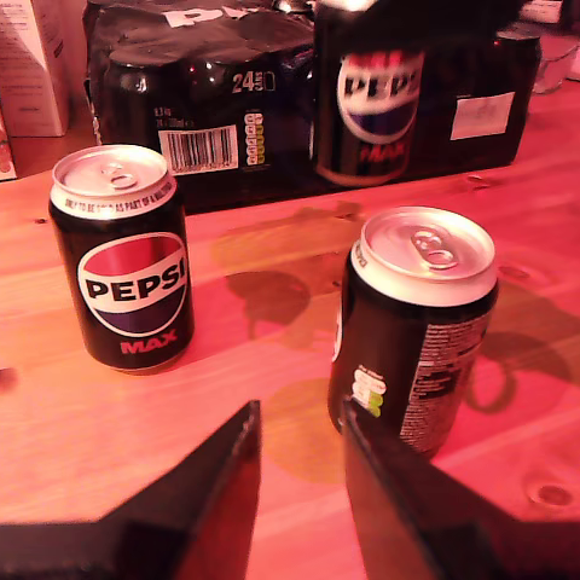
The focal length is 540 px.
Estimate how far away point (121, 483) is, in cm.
26.2
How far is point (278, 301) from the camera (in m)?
0.373
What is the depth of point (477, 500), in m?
0.084
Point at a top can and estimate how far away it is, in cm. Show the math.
Pixel: (428, 256)
Opposite edges: (352, 256), (493, 256)
Size in the image = 493 - 352 = 141 px
Real size: about 5.6 cm
Distance from the camera = focal length * real size / size in the image = 540 * 5.6 / 141 = 21.4 cm
